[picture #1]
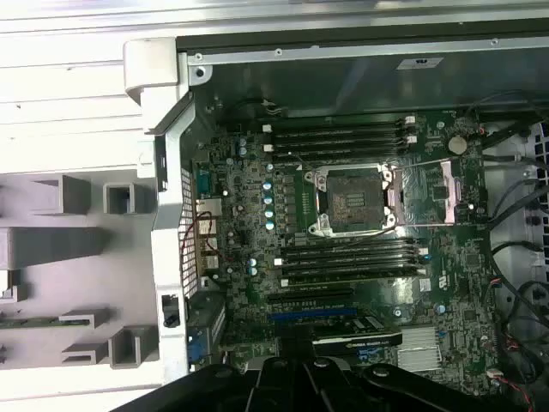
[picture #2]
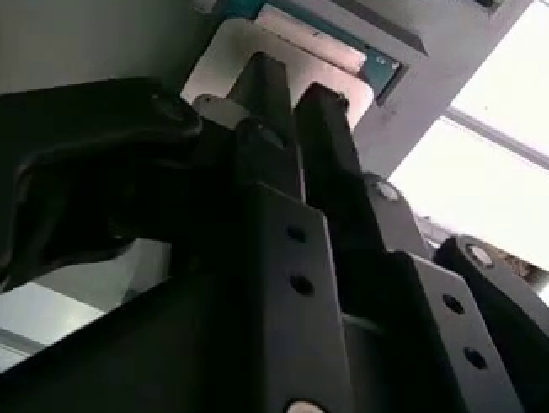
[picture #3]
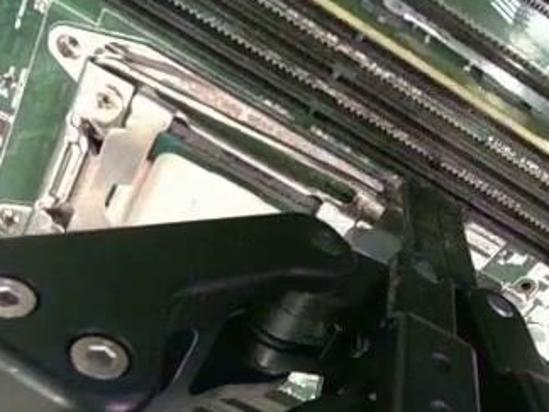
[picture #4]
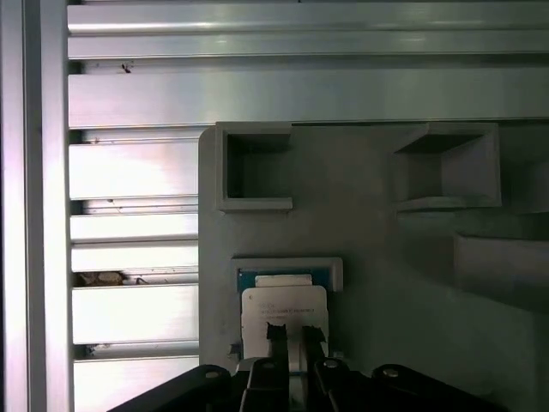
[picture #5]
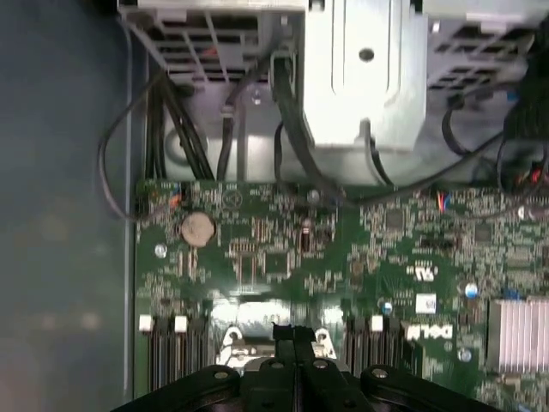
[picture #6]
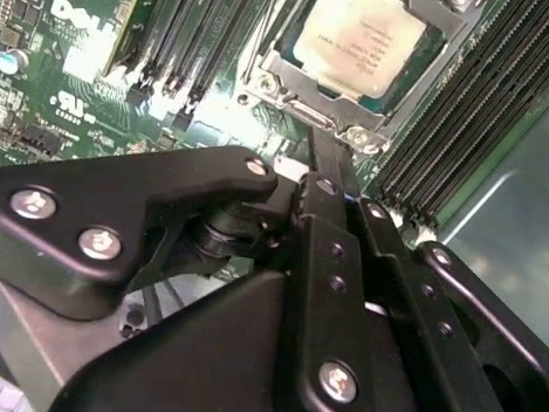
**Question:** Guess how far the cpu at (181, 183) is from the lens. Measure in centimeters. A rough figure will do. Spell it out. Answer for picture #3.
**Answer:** seventeen centimetres

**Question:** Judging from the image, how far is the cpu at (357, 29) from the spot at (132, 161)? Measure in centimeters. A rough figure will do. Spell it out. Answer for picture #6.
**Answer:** twelve centimetres

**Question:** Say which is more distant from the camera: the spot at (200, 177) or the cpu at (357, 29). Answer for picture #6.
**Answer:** the cpu at (357, 29)

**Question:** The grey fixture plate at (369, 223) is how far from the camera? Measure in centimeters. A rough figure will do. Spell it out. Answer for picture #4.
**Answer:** nineteen centimetres

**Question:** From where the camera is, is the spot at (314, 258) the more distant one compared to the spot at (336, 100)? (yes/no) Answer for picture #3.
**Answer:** no

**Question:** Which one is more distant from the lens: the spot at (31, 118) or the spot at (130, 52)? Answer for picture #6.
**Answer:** the spot at (31, 118)

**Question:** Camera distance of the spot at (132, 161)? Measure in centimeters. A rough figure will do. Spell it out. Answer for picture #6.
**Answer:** ten centimetres

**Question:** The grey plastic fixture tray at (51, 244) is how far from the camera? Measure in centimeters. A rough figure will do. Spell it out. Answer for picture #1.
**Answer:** twenty-eight centimetres

